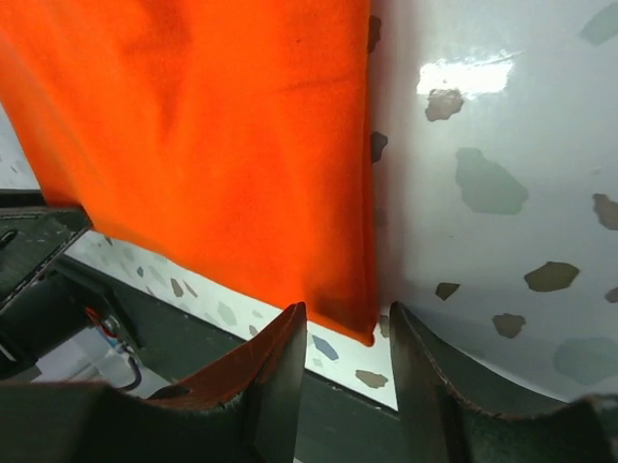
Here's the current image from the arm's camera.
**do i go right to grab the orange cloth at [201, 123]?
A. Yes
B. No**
B.

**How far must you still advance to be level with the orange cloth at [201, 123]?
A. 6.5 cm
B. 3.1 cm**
B.

